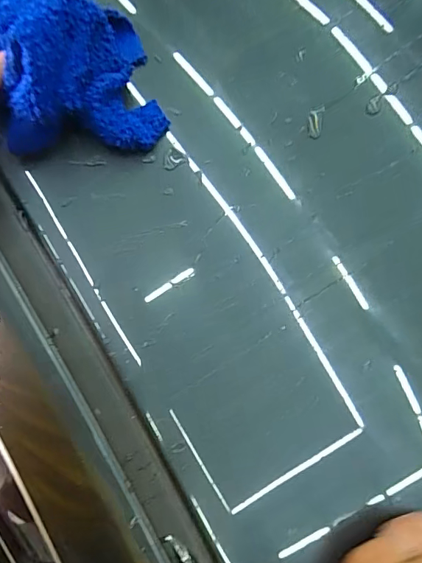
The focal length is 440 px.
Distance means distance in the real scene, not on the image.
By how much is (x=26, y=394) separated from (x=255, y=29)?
1.07m

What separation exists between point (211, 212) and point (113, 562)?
0.77 m

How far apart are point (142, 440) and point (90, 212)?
2.462 feet

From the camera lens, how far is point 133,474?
310 mm

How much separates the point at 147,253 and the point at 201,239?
130 mm

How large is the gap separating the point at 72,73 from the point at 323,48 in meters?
0.97

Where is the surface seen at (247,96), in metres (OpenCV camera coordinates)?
(0.076, -0.480, 1.304)

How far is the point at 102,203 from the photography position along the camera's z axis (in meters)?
0.98

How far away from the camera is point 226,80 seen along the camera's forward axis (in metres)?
1.28

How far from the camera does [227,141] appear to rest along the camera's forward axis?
50.53 inches

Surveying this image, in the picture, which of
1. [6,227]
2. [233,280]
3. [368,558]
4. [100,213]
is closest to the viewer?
[368,558]

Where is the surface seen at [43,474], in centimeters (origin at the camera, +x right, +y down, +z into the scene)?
(-18.3, 21.1, 43.2)

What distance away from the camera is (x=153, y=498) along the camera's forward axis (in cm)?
30.7

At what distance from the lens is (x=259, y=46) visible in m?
1.20

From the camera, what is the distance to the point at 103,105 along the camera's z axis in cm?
35.5

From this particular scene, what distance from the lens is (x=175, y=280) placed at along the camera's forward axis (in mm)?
1091

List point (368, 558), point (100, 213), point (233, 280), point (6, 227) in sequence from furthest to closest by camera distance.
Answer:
point (233, 280) > point (100, 213) > point (6, 227) > point (368, 558)

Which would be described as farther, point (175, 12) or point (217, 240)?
point (175, 12)

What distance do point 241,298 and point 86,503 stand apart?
2.416ft

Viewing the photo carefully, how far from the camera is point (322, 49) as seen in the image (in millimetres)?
1166

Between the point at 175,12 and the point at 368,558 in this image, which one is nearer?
the point at 368,558

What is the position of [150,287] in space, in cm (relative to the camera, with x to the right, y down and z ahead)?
(-15.9, 2.2, 110.1)

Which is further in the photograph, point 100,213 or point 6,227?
point 100,213
